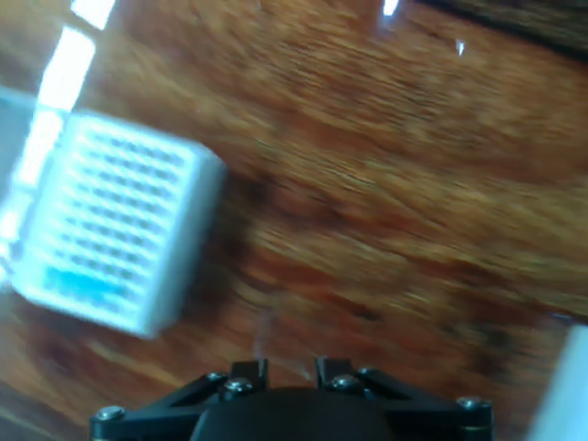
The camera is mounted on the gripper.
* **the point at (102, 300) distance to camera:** 32.8 cm.
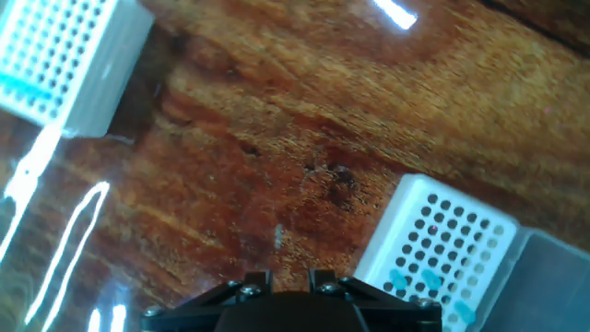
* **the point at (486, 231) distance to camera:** 30.4 cm.
